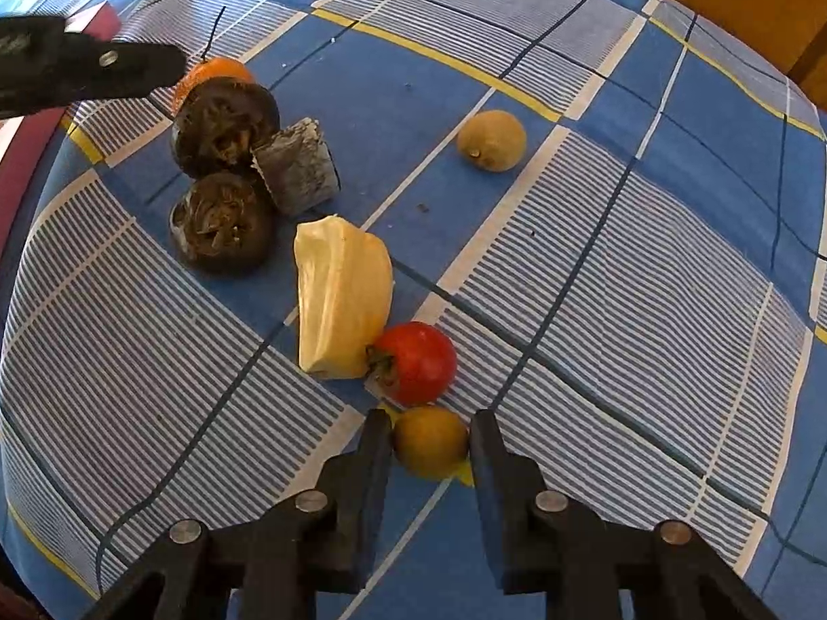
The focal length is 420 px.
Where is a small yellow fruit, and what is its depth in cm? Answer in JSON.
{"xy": [432, 441], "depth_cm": 11.7}
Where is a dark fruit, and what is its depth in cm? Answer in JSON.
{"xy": [225, 129], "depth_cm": 13.4}
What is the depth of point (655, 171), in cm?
17.4
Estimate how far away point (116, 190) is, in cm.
15.7
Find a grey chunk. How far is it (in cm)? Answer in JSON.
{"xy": [296, 166], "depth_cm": 13.5}
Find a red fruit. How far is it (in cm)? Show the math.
Location: (415, 363)
Edge pixels: (368, 364), (456, 364)
Size in pixels = 456 - 368 = 88 px
Physical size: about 2.6 cm
Depth = focal length * physical size / size in pixels = 420 * 2.6 / 88 = 12.4 cm
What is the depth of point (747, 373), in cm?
14.5
